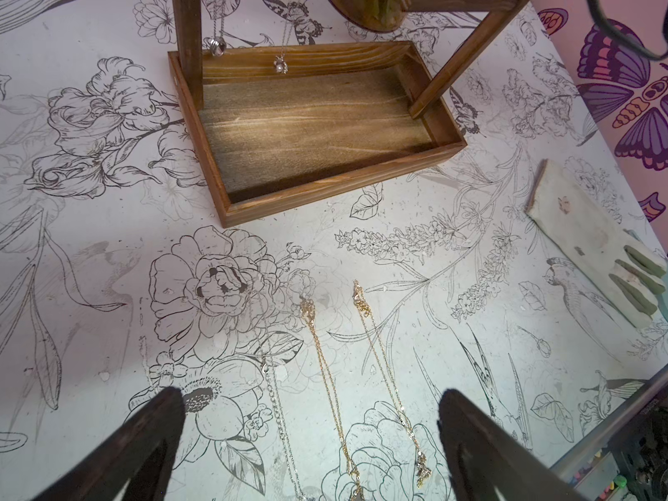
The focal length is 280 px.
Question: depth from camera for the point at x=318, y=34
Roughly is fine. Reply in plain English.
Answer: It's about 0.36m away.

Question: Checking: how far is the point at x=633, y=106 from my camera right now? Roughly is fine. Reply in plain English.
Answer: About 0.58m.

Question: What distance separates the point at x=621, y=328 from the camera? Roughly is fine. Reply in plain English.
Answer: Roughly 0.43m.

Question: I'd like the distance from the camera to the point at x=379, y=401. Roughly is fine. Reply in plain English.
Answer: 0.27m.

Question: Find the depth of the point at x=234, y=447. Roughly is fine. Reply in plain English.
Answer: Approximately 0.21m.

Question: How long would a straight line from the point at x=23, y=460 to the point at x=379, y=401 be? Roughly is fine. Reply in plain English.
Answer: Close to 0.26m.

